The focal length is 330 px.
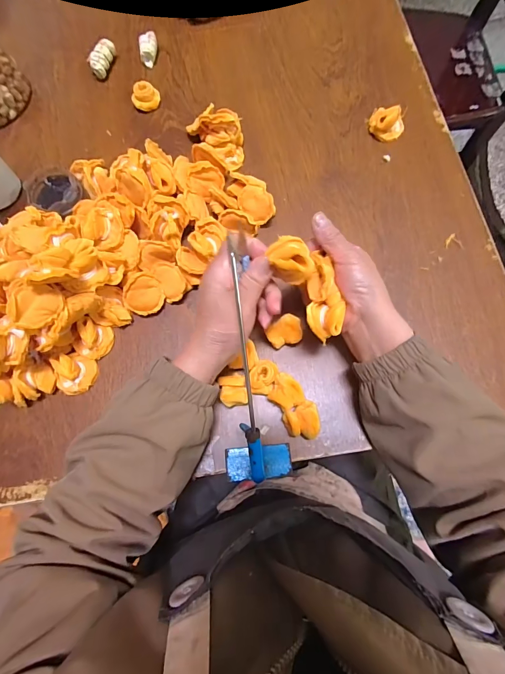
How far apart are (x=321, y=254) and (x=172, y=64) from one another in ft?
1.376

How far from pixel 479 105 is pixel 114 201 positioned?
1.030 meters

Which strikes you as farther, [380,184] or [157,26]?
[157,26]

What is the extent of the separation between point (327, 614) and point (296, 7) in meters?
0.769

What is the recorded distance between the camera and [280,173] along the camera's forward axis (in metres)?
0.452

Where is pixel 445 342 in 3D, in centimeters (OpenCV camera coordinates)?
(21.8, 0.6, 37.9)

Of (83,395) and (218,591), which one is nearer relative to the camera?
(218,591)

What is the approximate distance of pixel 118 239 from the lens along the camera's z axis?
0.380 meters

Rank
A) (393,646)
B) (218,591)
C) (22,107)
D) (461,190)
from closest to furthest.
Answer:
(393,646), (218,591), (461,190), (22,107)

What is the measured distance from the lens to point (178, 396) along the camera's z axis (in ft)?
0.966

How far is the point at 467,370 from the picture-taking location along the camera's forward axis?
0.369 m

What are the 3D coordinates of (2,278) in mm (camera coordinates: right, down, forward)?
(-244, -57, 326)

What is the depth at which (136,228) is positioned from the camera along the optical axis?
407mm

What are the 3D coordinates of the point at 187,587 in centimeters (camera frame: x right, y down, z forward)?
(-4.4, 16.9, 22.6)

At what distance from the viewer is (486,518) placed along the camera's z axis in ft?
0.906

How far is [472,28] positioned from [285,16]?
30.93 inches

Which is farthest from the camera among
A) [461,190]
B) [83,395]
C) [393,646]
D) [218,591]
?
[461,190]

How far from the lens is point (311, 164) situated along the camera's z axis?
0.454 meters

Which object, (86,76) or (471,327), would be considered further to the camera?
(86,76)

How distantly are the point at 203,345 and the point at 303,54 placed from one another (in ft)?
1.651

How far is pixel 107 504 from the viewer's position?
28.1 cm

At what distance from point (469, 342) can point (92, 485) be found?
0.409 metres

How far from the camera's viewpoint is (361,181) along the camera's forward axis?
0.446 meters
